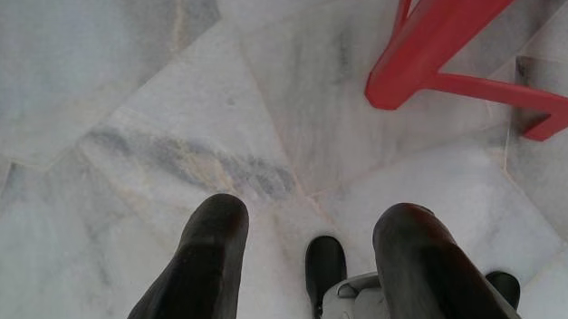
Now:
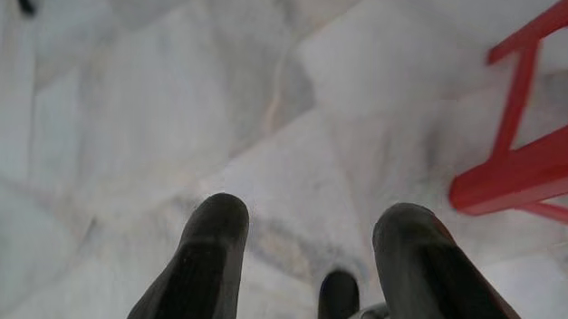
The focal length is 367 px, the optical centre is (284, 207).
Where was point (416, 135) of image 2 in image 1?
[327, 36]
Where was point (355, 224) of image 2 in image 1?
[273, 133]
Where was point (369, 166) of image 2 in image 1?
[281, 73]
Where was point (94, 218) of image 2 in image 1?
[13, 162]
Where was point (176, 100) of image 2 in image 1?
[78, 31]
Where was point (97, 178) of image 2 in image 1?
[10, 121]
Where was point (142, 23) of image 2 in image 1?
out of view
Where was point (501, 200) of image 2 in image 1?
[404, 80]
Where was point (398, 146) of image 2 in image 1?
[309, 49]
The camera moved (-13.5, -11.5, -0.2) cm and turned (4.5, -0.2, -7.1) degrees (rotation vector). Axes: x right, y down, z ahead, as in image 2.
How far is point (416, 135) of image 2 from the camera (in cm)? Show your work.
In image 1: (327, 36)
Lens distortion: small
With the camera's turn undone = (327, 36) rotated by (-4.5, 0.2, 7.1) degrees = (345, 76)
Shift in x = 345 - 416 = -71 px
Pixels from centre = 345 - 284 = 61 px
Depth = (focal length * move right - pixels from centre * move ahead) / shift = (367 * (-13.5) - 61 * (-0.2)) / (-71) = (-4954.5 - (-12.2)) / (-71) = -4942.3 / (-71) = 69.6 cm
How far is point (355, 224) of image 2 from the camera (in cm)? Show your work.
In image 1: (273, 133)
Lens distortion: small
With the camera's turn undone = (273, 133) rotated by (-4.5, 0.2, 7.1) degrees = (282, 162)
Shift in x = 282 - 355 = -73 px
Pixels from centre = 282 - 284 = -2 px
Depth = (focal length * move right - pixels from centre * move ahead) / shift = (367 * (-13.5) - (-2) * (-0.2)) / (-73) = (-4954.5 - 0.4) / (-73) = -4954.9 / (-73) = 67.9 cm
